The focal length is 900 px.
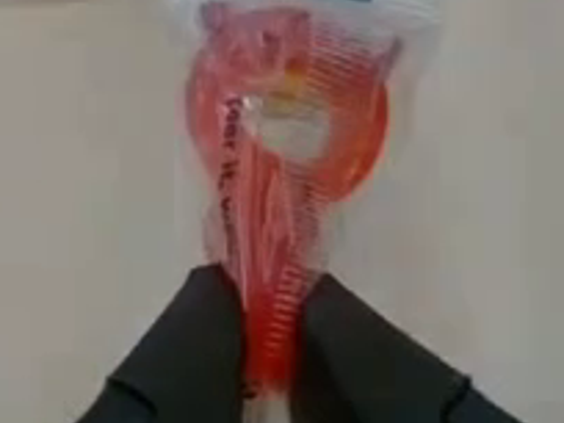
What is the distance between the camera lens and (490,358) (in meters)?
0.184

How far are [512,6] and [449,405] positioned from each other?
0.151 metres

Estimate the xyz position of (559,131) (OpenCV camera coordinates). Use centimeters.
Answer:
(5.8, -1.7, 19.7)

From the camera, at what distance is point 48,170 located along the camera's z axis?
0.199 metres

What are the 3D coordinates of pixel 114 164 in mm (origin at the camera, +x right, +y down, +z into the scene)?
(-38, -11, 198)

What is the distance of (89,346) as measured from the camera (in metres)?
0.187

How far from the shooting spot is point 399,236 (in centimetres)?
19.1

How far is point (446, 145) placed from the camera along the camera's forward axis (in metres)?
0.197

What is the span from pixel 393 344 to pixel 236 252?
0.093 feet

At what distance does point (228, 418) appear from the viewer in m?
0.071

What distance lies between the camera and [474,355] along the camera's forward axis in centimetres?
18.4

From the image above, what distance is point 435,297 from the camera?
0.188 metres

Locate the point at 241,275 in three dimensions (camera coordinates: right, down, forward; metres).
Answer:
(-0.005, 0.007, 0.105)

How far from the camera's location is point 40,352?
0.186 metres
